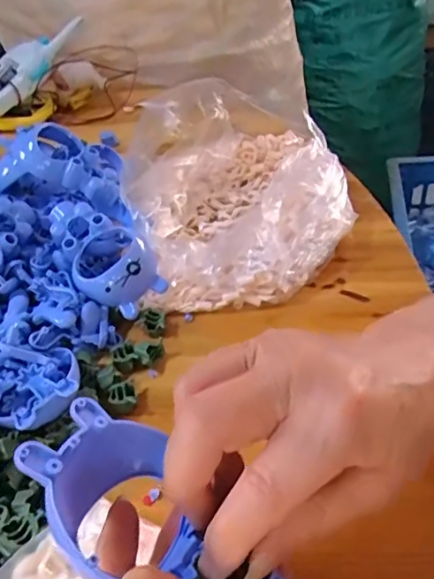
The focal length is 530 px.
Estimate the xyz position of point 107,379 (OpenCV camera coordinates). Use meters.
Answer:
(-0.070, 0.058, 0.338)

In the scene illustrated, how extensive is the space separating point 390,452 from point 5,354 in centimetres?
24.5

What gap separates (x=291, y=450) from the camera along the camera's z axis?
0.544 ft

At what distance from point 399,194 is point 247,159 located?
0.775 meters

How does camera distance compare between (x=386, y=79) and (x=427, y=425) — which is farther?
(x=386, y=79)

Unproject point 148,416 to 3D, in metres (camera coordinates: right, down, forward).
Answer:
(-0.043, 0.080, 0.331)

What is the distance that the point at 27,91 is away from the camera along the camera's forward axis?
0.690 metres

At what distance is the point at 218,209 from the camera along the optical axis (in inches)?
19.24

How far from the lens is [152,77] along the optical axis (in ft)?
2.607

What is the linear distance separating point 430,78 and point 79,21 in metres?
1.467

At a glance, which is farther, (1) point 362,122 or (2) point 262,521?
(1) point 362,122

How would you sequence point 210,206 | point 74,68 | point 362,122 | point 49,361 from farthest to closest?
point 362,122 → point 74,68 → point 210,206 → point 49,361

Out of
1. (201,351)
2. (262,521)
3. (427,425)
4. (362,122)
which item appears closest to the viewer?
(262,521)

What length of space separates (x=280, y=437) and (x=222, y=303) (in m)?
0.221

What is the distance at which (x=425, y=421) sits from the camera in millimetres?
186

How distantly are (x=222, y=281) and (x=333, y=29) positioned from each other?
1.216 meters

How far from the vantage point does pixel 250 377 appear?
0.597ft

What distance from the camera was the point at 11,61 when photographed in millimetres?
700

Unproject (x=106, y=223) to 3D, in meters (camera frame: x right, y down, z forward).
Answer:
(-0.081, -0.048, 0.393)

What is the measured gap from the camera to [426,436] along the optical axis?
189 millimetres

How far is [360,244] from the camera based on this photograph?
0.430 metres

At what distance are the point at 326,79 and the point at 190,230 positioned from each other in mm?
1075
